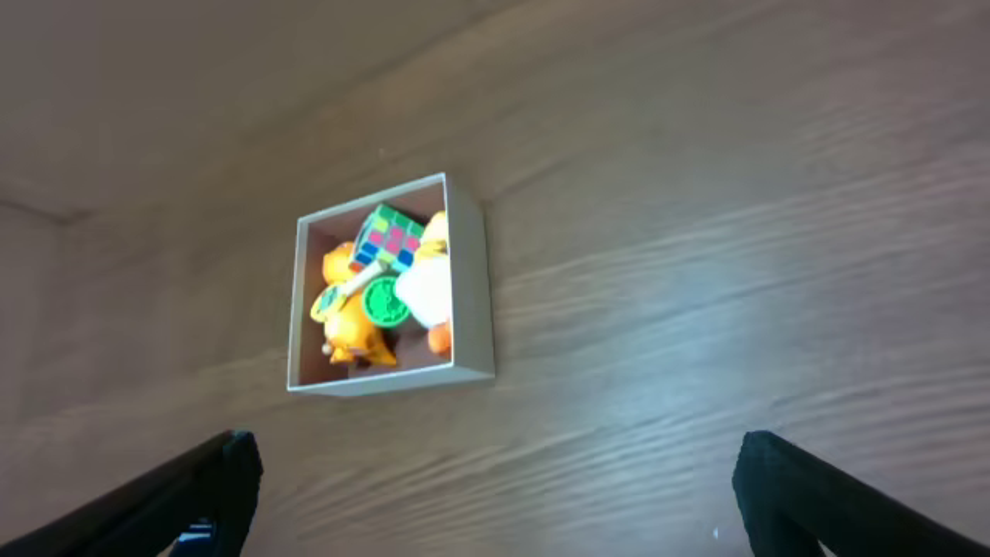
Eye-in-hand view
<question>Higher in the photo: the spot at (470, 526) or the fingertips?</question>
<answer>In the photo, the fingertips appear higher than the spot at (470, 526).</answer>
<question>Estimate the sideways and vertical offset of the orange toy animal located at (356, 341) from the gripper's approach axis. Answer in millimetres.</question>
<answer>It's 141 millimetres left and 205 millimetres down in the gripper's frame.</answer>
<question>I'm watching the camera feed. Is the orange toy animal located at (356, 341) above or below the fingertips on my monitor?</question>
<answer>The orange toy animal located at (356, 341) appears above the fingertips in the picture.</answer>
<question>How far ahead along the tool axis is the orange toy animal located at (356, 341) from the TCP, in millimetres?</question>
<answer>Around 372 millimetres to go.</answer>
